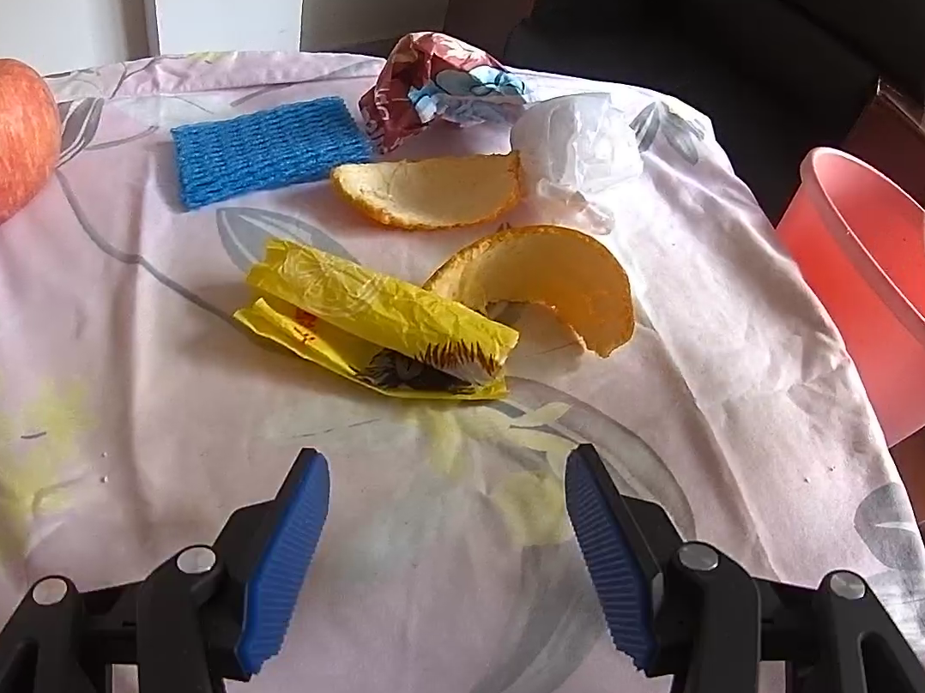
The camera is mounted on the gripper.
Would the yellow wrapper at pixel <376, 328> go between two walls 3 inches apart? Answer: yes
Please report the distance between the lens and the yellow wrapper at pixel <376, 328>. (in inches) Answer: Looks like 6.5 inches.
Need the yellow wrapper at pixel <376, 328>'s length. (in inches) Answer: Probably 3.5 inches.
what depth is the white plastic bag at pixel <576, 143> at
(in inches) Answer: It's 7.9 inches away.
Which lies at a shorter distance from the camera: the pink bin or the black armchair? Answer: Should be the pink bin.
